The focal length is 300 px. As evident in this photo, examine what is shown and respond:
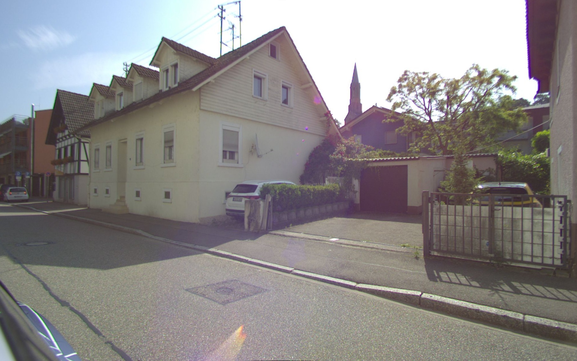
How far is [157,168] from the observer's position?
13.9 meters

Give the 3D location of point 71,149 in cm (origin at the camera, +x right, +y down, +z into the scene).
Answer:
(-1743, -239, 2458)

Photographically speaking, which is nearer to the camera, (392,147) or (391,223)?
(391,223)

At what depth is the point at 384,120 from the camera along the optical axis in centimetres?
2422

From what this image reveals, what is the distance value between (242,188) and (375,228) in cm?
488

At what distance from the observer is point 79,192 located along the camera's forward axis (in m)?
23.1

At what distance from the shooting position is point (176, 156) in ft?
41.8

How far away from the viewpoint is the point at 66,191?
85.4 feet

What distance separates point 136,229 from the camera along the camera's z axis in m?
10.7

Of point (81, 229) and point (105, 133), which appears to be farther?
point (105, 133)

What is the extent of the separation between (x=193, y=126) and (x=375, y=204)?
350 inches

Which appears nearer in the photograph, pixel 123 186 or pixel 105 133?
pixel 123 186

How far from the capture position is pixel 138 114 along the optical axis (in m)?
15.3

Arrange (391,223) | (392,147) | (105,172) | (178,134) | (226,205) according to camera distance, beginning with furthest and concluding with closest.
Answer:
(392,147)
(105,172)
(178,134)
(226,205)
(391,223)

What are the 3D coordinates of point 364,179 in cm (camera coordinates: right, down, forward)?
(391, -2, 1467)

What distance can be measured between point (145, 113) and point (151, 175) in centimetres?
306

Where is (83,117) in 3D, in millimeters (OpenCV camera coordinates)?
(-16417, -4939, 24573)

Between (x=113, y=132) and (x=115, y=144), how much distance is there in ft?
2.77

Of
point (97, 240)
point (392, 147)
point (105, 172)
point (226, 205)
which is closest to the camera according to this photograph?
point (97, 240)

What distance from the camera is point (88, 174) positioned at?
66.2 feet

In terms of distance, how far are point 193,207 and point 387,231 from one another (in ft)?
23.6

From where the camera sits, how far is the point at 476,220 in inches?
227

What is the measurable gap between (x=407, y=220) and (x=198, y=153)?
8303 mm
